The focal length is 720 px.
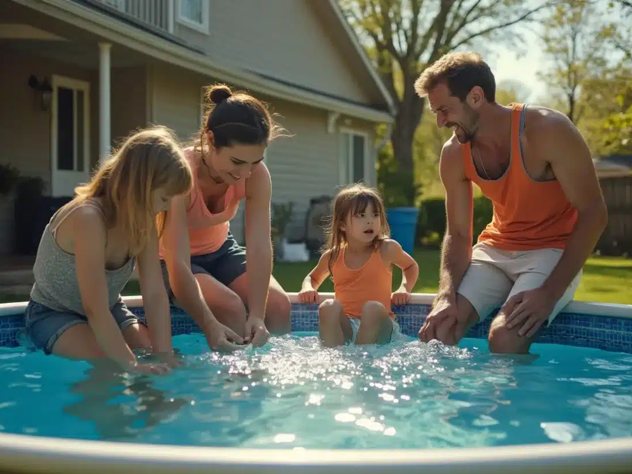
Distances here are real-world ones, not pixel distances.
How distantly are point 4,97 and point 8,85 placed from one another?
0.55ft

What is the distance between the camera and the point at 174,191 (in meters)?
2.98

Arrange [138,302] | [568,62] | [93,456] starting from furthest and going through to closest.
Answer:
1. [568,62]
2. [138,302]
3. [93,456]

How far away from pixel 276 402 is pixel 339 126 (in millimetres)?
14276

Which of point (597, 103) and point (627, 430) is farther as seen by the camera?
point (597, 103)

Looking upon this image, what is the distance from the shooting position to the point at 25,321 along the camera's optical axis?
142 inches

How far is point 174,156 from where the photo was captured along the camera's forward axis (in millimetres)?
2976

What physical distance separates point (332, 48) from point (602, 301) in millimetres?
11348

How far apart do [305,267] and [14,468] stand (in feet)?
30.8

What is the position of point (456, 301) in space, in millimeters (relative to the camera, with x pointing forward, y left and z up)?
(3770, -732, -336)

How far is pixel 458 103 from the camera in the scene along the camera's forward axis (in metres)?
3.56

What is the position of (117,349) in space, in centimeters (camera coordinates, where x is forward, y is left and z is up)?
(295, 81, -46)

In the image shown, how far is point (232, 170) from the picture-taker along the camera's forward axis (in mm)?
3331

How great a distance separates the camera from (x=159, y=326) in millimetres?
3304

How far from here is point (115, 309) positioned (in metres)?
3.65

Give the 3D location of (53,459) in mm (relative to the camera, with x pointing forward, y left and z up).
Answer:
(1461, 530, -450)

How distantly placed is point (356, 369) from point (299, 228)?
1161cm

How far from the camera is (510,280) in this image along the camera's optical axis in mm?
3846

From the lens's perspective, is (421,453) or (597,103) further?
(597,103)

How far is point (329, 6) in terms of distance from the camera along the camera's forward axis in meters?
16.3

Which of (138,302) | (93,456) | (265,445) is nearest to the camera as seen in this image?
(93,456)

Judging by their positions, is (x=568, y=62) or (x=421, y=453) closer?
(x=421, y=453)

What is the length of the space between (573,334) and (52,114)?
8.38 metres
